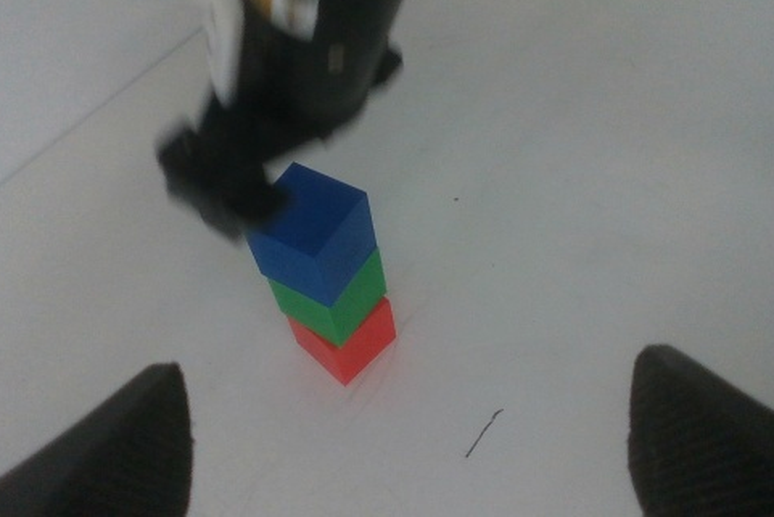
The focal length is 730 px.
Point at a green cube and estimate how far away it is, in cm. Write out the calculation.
Position in the image: (332, 321)
Endpoints: (290, 316), (385, 290)
Apparent size = √((385 - 290)² + (316 - 290)²) = 98 px
True size ≈ 6.0 cm
Depth = focal length × true size / apparent size = 730 × 6.0 / 98 = 44.7 cm
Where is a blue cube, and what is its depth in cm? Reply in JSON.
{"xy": [314, 245], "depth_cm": 36.6}
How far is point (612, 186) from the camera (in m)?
0.578
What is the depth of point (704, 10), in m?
0.696
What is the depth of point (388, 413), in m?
0.482
